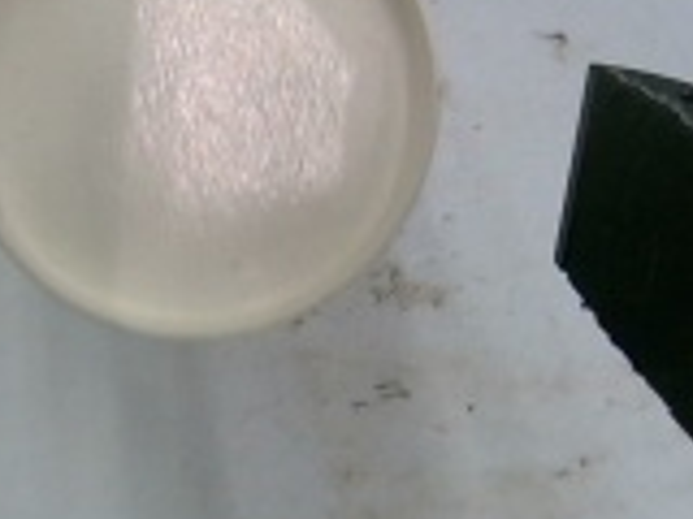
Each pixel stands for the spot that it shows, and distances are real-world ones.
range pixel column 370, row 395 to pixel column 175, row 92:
6.5 in
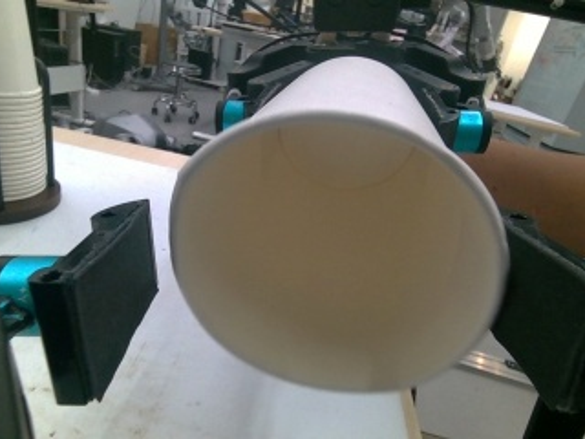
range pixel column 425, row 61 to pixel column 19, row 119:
12.5 in
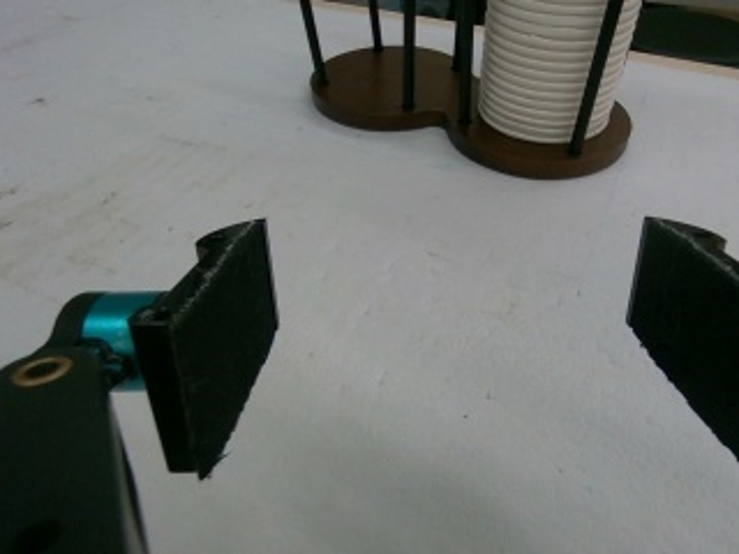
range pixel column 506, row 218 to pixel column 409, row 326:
3.2 in
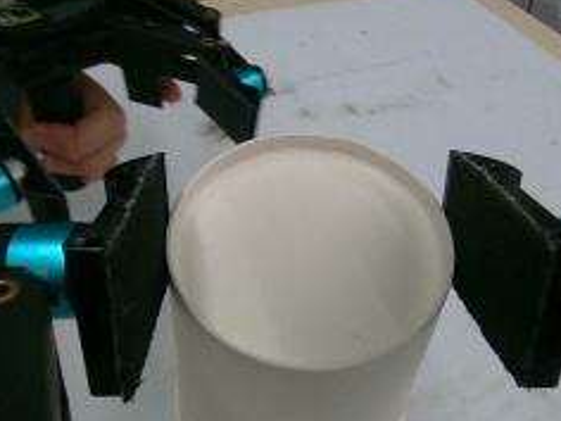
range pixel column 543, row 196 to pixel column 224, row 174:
12.8 in
